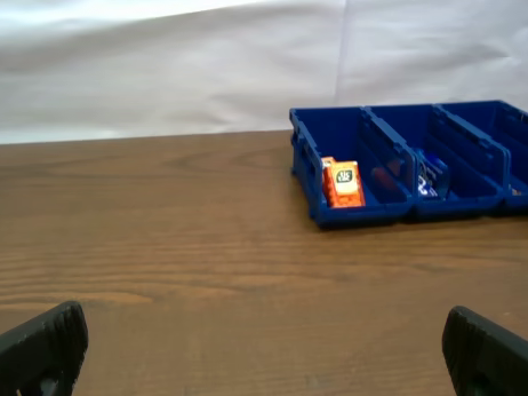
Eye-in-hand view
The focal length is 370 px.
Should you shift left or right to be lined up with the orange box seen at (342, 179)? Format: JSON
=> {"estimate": "right"}
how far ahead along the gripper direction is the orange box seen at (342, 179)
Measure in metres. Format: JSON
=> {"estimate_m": 0.298}
